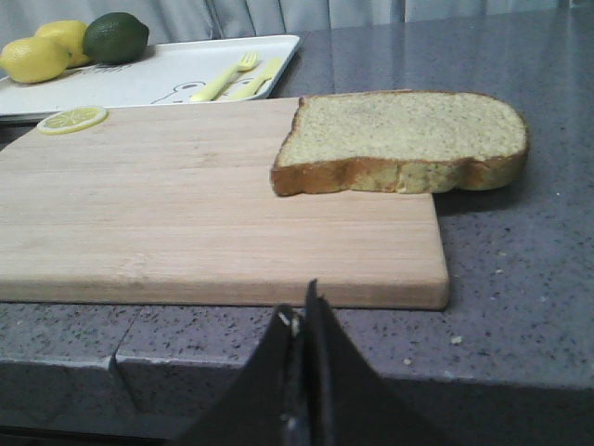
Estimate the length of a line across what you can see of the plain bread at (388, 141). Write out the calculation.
Actual size: about 13.6 cm
Edge pixels: (283, 143), (528, 140)
Apparent size = sqrt((528 - 283)^2 + (143 - 140)^2) = 245 px
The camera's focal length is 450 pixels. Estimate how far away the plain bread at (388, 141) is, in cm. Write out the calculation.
Distance from the camera = focal length * actual size / apparent size = 450 * 13.6 / 245 = 25.0 cm
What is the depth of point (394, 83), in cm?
44.6
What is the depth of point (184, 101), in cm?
46.4
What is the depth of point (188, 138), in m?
0.340
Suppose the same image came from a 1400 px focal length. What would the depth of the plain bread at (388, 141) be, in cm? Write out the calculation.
Distance from the camera = focal length * actual size / apparent size = 1400 * 13.6 / 245 = 77.7 cm
